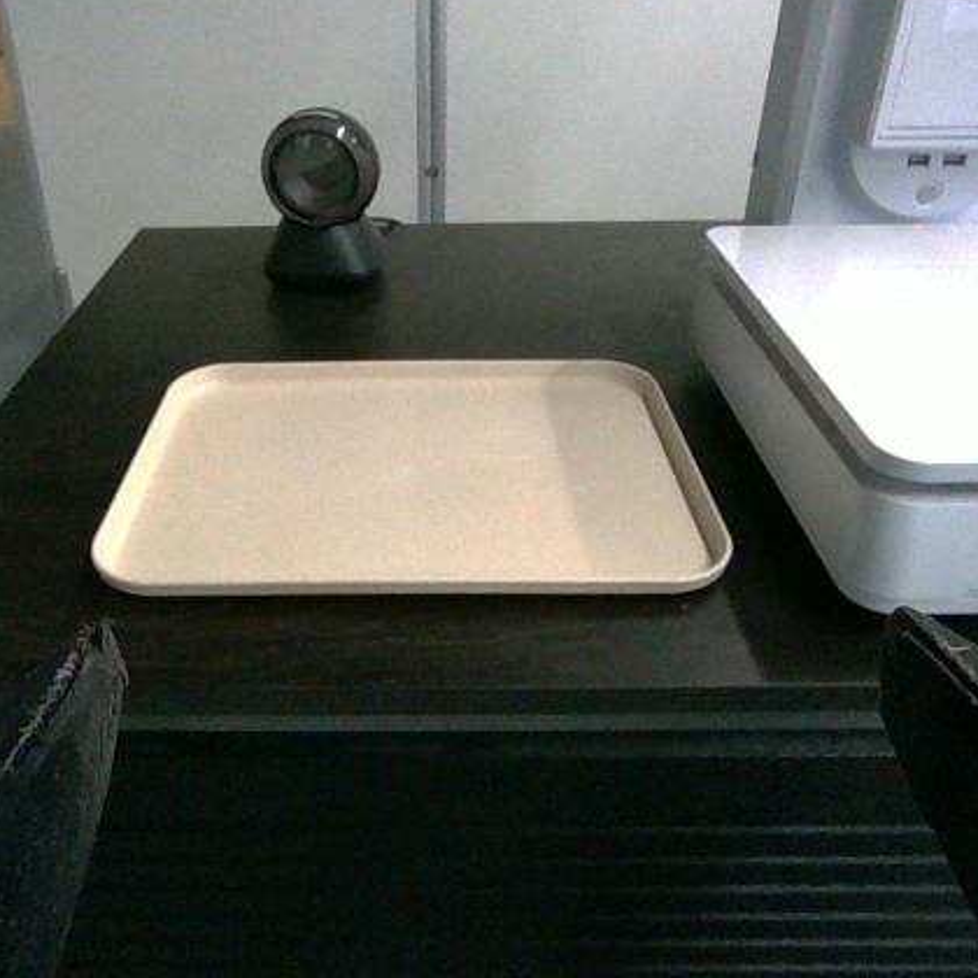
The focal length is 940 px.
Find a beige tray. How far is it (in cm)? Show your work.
Position in the image: (369, 476)
Edges: (126, 477), (699, 477)
Apparent size = 699 - 126 = 573 px
Physical size: about 30.5 cm
Distance from the camera = focal length * physical size / apparent size = 940 * 30.5 / 573 = 50.0 cm
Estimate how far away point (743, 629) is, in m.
0.408
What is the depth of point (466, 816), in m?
0.405
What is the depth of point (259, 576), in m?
0.445
